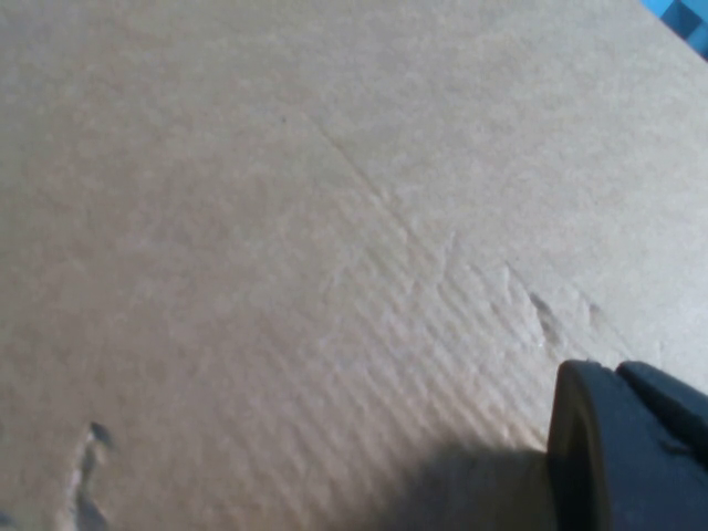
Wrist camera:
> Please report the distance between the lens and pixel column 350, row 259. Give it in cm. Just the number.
12.9
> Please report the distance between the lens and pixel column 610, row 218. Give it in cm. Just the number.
16.1
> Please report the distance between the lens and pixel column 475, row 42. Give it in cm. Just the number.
18.6
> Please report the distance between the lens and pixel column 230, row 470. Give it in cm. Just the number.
10.0
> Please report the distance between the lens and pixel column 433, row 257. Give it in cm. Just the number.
13.6
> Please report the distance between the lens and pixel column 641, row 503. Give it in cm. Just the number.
7.3
